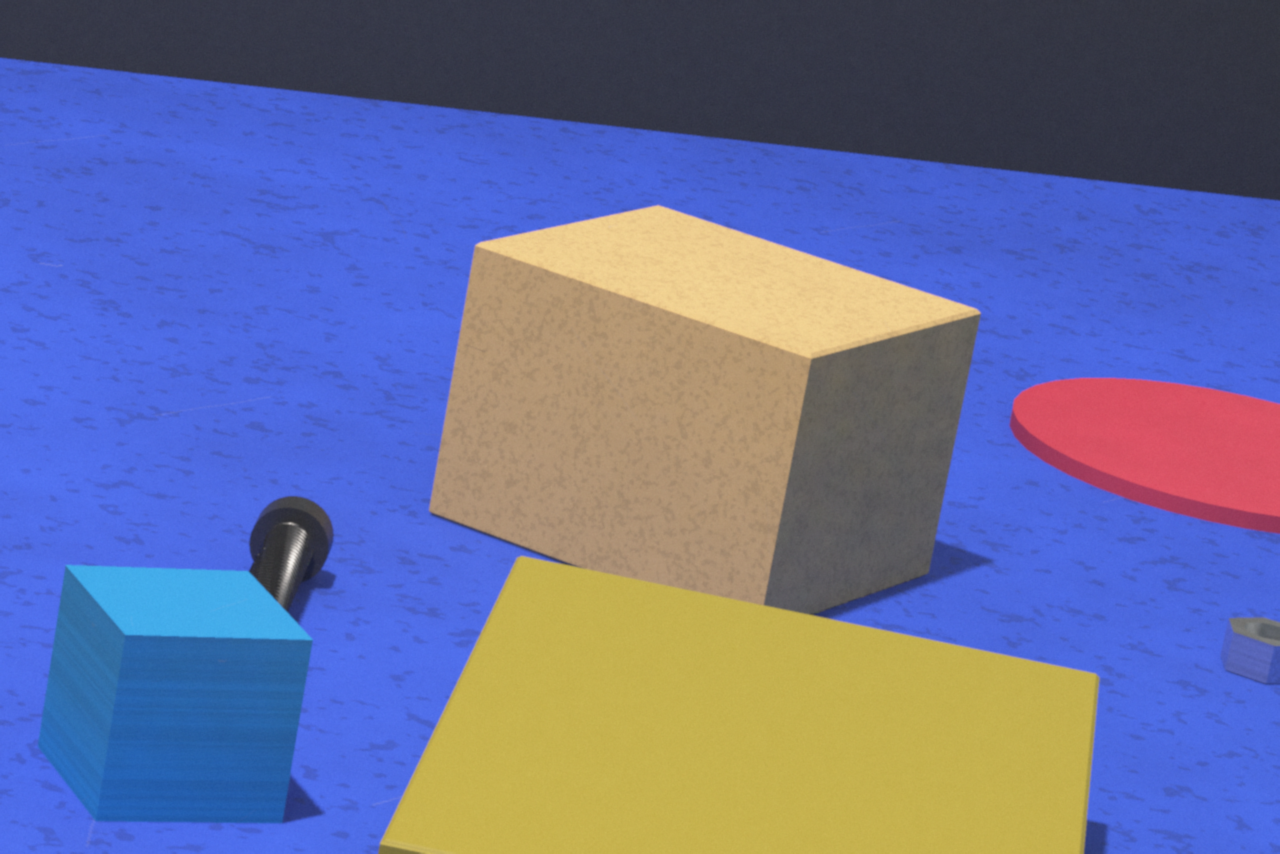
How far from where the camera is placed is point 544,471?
1048 mm

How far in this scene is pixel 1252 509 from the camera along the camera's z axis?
1.164 metres

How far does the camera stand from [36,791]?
0.878m

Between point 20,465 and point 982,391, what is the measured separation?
28.0cm

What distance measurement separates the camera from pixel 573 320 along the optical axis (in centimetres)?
103.9

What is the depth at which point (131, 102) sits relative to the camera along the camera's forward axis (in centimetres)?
136.3

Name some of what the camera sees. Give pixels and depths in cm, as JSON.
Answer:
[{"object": "bolt", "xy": [289, 546], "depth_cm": 98.9}]

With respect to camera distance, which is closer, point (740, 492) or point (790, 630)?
point (790, 630)

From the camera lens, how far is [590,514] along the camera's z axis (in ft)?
3.425

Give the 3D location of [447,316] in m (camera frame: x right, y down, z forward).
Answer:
(-0.045, -0.026, 1.215)

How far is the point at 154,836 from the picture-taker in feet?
2.847

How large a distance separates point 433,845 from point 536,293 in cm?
26.1

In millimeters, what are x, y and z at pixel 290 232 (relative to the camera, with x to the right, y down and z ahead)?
(-85, -47, 1264)

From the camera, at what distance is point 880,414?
3.425ft

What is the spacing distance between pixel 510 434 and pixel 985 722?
0.179 m

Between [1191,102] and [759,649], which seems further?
[1191,102]

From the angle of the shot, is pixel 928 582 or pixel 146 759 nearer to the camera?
pixel 146 759

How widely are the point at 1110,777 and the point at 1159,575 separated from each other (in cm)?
13.9
